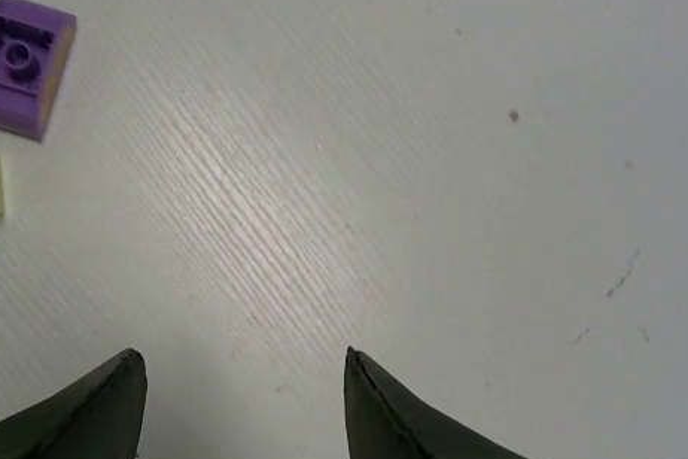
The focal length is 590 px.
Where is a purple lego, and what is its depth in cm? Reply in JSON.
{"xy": [27, 40], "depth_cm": 27.6}
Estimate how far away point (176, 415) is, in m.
0.296
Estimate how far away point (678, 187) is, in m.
0.332
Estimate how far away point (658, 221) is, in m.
0.330
